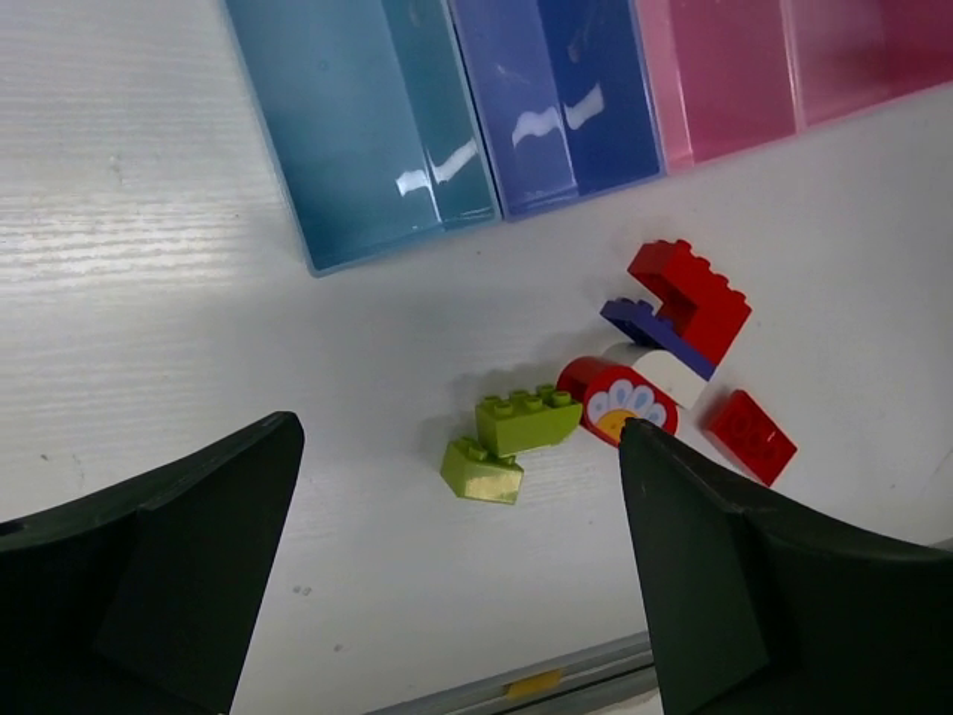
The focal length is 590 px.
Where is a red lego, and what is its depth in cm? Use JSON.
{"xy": [739, 428], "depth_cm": 34.7}
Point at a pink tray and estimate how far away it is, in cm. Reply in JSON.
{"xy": [746, 73], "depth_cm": 27.2}
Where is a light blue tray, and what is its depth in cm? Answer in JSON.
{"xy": [359, 82], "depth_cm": 25.8}
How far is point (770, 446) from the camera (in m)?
0.36
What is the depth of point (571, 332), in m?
0.32
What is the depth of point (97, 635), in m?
0.07
